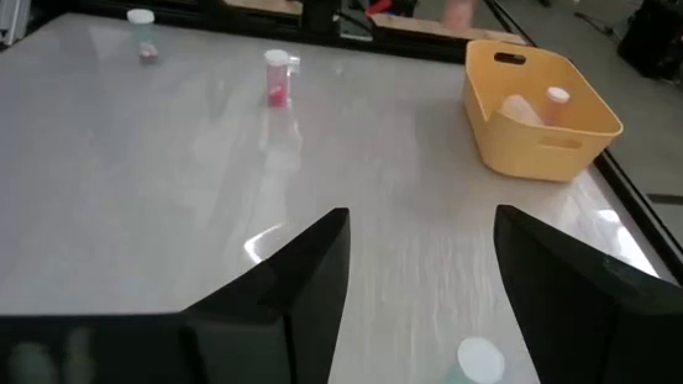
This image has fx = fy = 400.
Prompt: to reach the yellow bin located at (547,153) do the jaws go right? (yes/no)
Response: yes

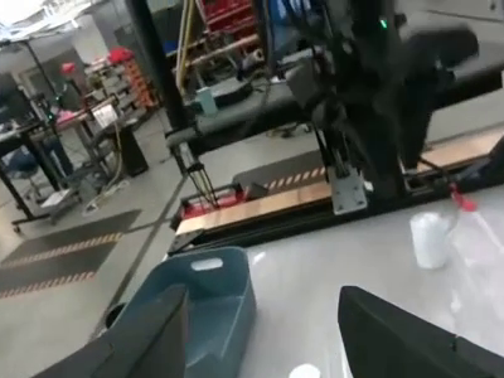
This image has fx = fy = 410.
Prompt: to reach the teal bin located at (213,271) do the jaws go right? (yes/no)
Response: no

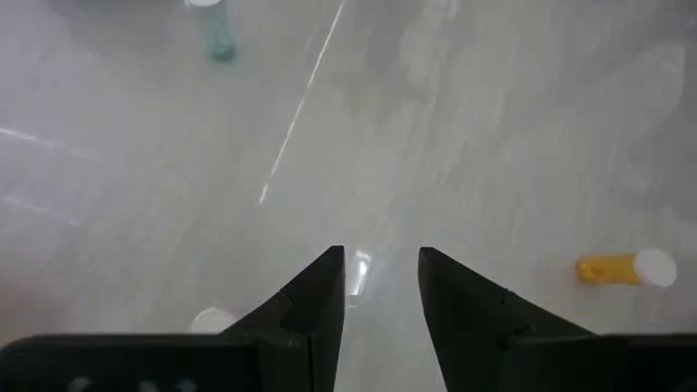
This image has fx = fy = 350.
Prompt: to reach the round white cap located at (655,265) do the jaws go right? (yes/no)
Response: yes

